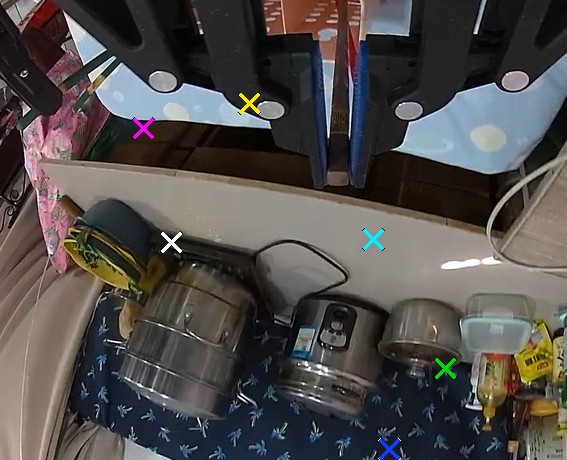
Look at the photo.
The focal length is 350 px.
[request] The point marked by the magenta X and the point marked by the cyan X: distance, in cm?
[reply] About 76.4 cm.
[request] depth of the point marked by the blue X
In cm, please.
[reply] About 79.7 cm.
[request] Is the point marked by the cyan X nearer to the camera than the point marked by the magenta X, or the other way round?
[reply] The point marked by the cyan X.
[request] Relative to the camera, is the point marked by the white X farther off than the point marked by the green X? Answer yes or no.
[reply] No.
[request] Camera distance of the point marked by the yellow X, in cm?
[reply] About 7.9 cm.
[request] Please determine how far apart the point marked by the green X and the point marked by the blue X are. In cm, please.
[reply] About 32.5 cm.
